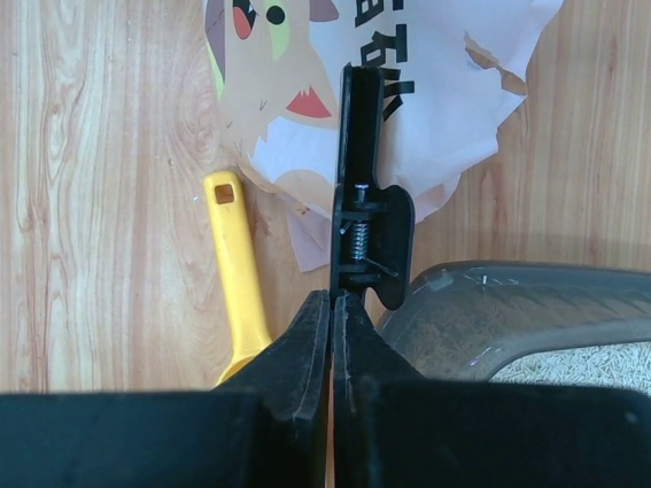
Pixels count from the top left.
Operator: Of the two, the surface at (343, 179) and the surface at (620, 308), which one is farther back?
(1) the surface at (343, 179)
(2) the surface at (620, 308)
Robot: (2) the surface at (620, 308)
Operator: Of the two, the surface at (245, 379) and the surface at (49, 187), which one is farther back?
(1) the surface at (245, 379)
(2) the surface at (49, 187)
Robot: (2) the surface at (49, 187)
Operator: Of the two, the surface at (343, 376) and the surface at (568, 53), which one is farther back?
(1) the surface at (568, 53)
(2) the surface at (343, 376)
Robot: (1) the surface at (568, 53)
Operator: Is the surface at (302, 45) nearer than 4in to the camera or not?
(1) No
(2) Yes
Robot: (1) No
